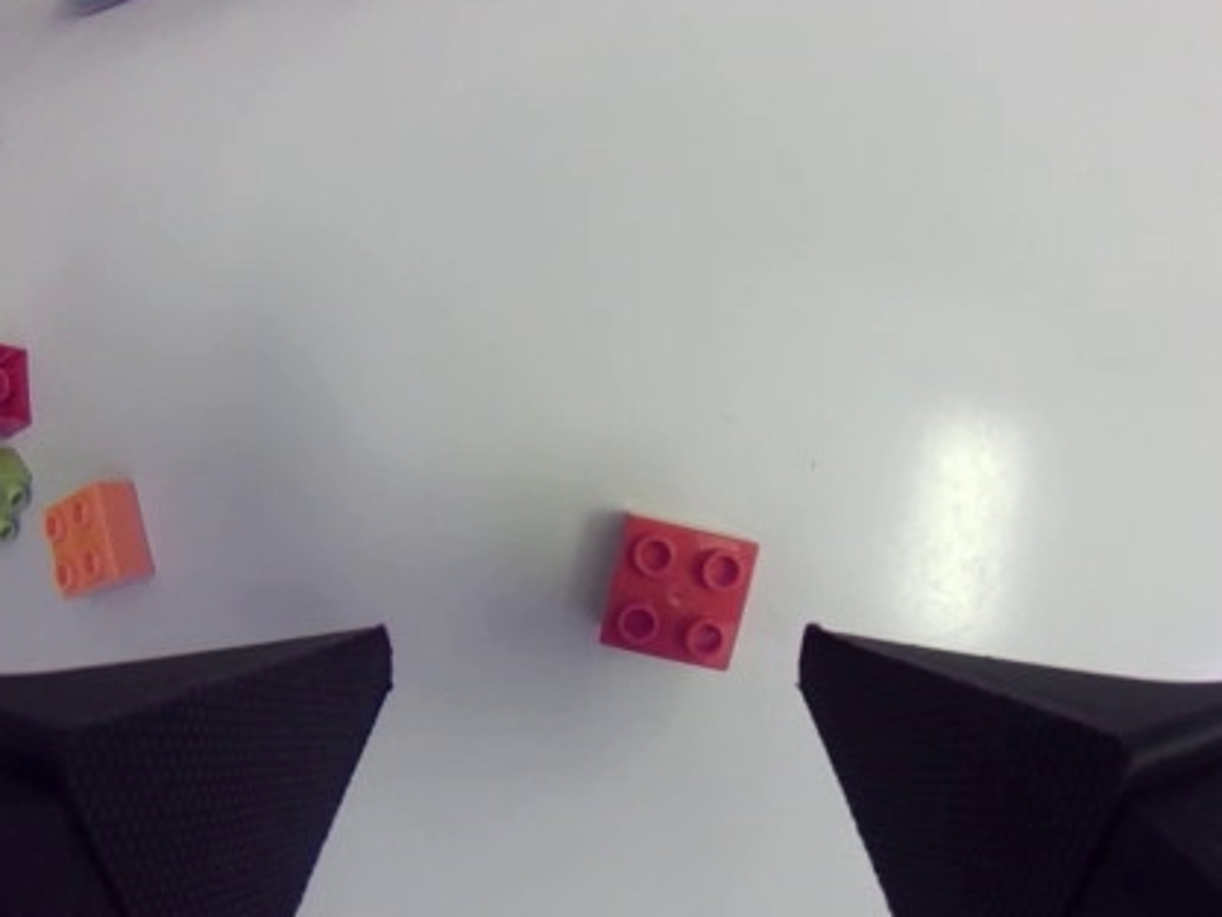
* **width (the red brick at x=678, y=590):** 32 mm
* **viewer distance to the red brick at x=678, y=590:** 153 mm
